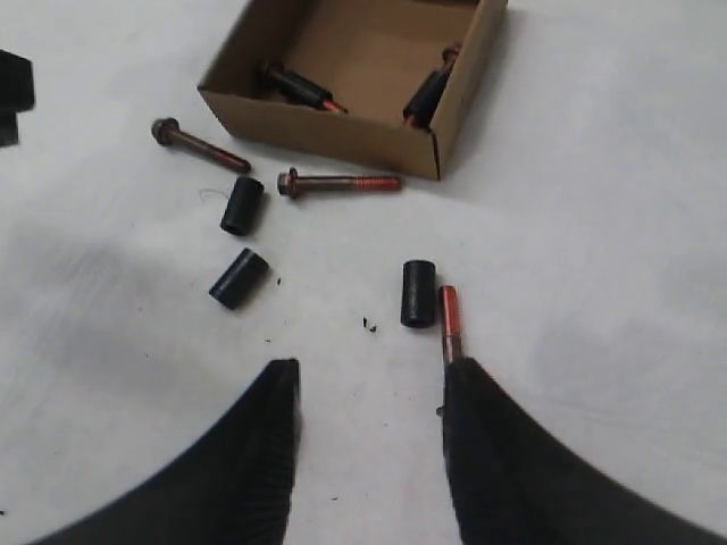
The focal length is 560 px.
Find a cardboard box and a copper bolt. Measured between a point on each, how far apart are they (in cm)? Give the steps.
Cardboard box: pixel (369, 50), depth: about 38.3 cm
Copper bolt: pixel (448, 346), depth: about 27.7 cm
Difference across the image: about 18.9 cm
Depth difference = 38.3 - 27.7 = 10.6 cm
Straight-line distance = sqrt(difference across the image^2 + depth difference^2) = sqrt(18.9^2 + 10.6^2) = 21.7 cm
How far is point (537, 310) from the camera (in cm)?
28.7
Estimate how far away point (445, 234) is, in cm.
31.4
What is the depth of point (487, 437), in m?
0.086
